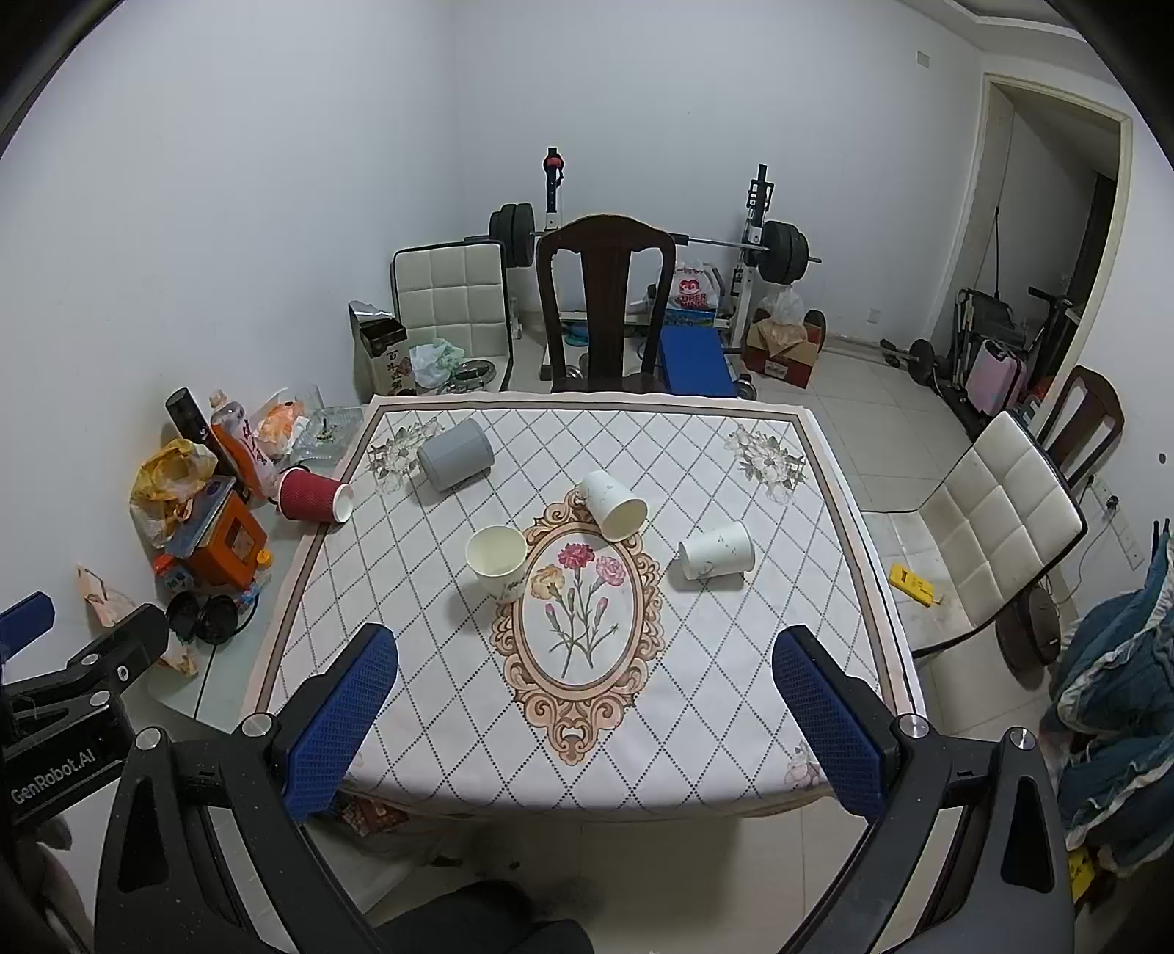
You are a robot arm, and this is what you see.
Quick one: the red ribbed cup at (314, 496) or the floral cloth at (588, 705), which is farther out from the camera?
[A] the floral cloth
[B] the red ribbed cup
B
Tell me which of the cream paper cup at (500, 562) and the grey cup at (456, 456) is more distant from the lens.
[A] the grey cup
[B] the cream paper cup
A
how wide would u say the grey cup at (456, 456) is
[A] 111 millimetres
[B] 29 millimetres
[C] 217 millimetres
[D] 57 millimetres
A
Can you estimate how far the orange box at (224, 544) is from the red ribbed cup at (314, 496)?
[A] 290 millimetres
[B] 171 millimetres
B
